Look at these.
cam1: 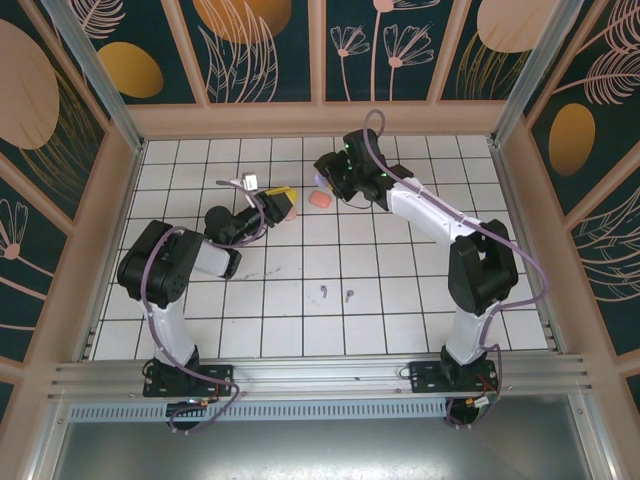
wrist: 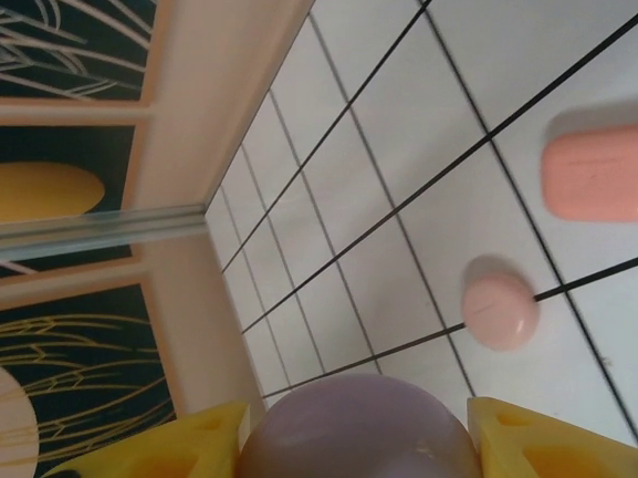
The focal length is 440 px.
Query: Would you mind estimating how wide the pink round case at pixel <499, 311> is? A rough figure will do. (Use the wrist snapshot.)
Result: 5 cm.
